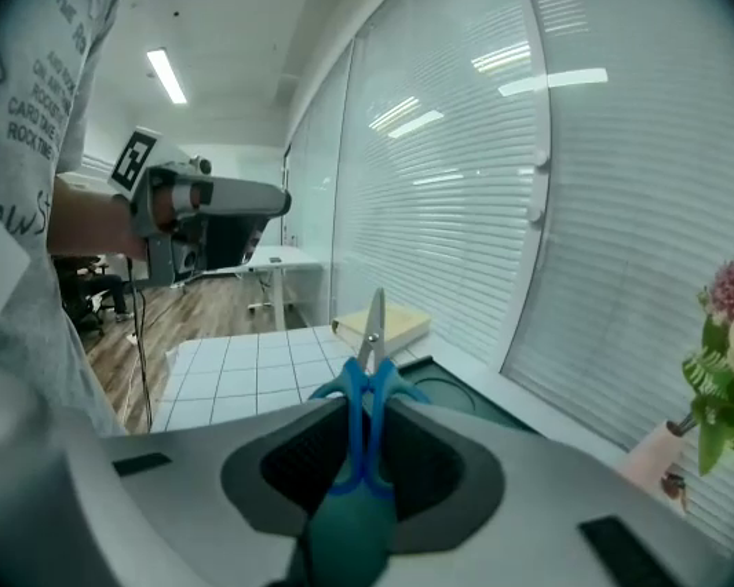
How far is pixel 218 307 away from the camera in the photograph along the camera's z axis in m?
2.10

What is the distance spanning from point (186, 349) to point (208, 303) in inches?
94.29

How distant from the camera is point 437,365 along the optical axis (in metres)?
0.29

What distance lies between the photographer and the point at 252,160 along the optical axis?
304.4 centimetres

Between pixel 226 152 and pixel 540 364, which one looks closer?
pixel 540 364

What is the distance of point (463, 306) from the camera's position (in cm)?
51.7

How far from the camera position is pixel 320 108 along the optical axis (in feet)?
4.68

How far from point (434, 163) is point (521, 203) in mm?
297

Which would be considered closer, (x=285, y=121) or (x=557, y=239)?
(x=557, y=239)

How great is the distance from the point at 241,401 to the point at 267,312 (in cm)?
212.2

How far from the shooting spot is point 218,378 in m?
0.30

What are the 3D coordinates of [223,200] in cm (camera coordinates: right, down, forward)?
(-12.3, -8.0, 14.9)

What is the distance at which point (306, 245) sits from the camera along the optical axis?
1.86 meters

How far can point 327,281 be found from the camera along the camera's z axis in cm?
137.7

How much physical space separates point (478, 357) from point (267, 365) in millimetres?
480

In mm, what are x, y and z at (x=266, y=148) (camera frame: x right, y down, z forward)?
(-1819, -2631, 3095)

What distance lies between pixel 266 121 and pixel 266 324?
3.65m

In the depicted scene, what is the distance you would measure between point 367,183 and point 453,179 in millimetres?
476

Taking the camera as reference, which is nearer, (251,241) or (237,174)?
(251,241)

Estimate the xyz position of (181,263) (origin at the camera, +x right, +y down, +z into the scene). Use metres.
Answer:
(-0.183, -0.029, 0.163)

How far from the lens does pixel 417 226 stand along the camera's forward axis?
2.084 ft

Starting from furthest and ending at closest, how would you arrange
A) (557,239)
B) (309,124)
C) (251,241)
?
(309,124) → (557,239) → (251,241)

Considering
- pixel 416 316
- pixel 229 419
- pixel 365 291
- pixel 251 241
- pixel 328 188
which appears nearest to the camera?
pixel 251 241
